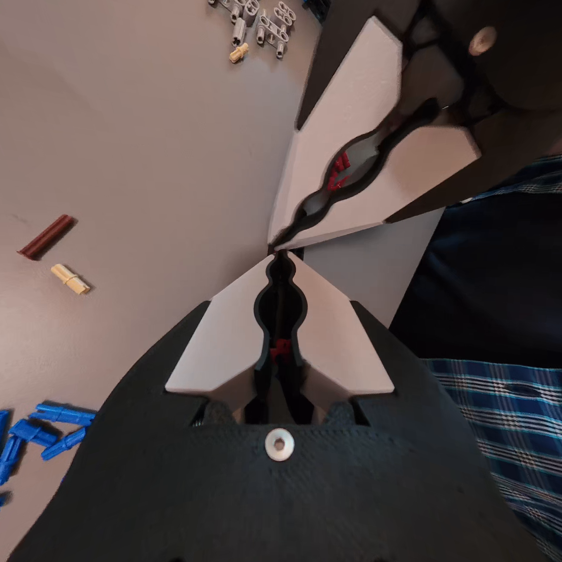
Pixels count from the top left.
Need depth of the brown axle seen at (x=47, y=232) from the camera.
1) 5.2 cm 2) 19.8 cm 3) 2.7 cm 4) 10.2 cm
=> 4
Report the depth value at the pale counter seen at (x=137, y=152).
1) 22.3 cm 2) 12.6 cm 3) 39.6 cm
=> 2
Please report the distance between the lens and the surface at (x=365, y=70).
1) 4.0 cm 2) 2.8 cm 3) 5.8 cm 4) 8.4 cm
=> 4
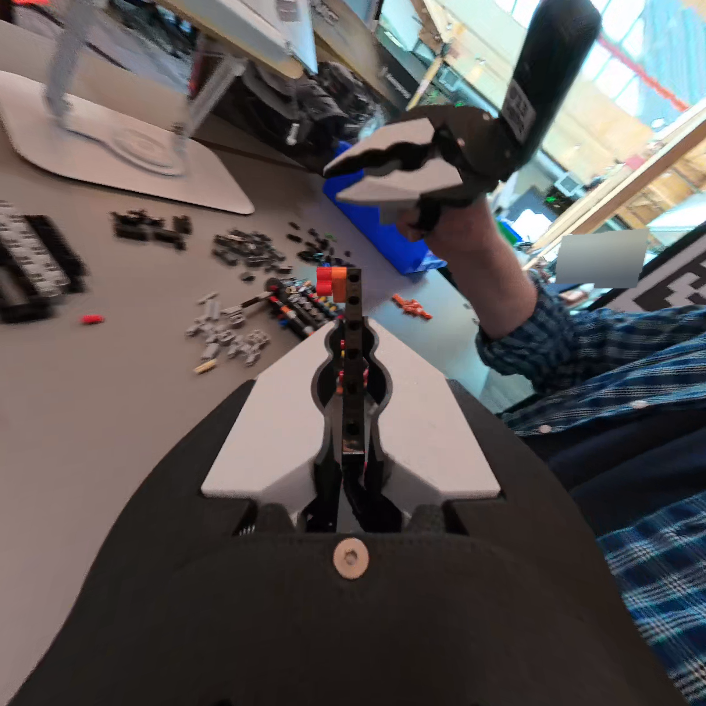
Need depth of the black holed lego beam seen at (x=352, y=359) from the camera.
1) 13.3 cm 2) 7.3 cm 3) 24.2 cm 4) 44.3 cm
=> 1
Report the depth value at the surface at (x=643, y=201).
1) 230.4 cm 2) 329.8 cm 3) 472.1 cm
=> 3
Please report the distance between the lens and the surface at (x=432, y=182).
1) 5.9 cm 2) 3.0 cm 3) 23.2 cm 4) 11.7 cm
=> 3
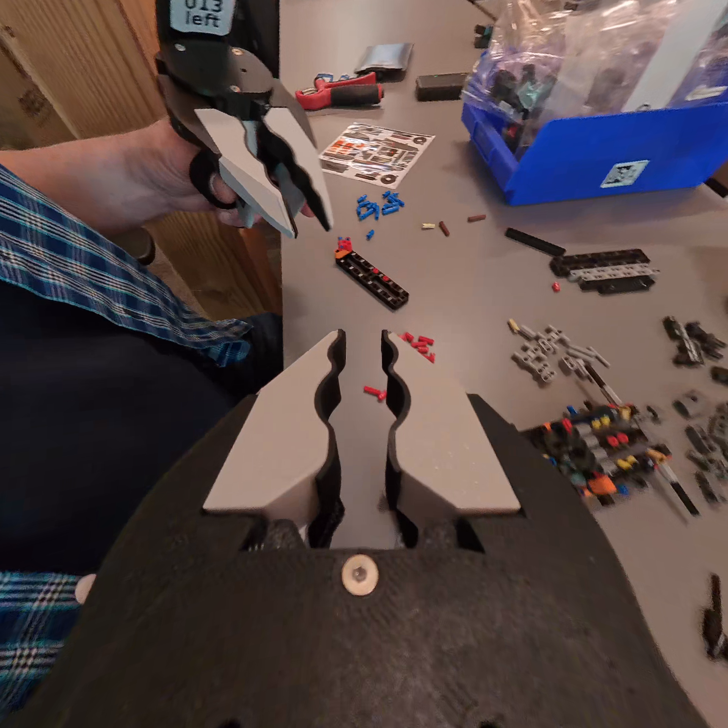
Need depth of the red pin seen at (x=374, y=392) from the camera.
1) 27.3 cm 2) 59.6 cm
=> 1
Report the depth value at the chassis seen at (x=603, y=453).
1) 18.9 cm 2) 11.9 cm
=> 1
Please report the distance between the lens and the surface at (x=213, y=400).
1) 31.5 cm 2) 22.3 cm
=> 1
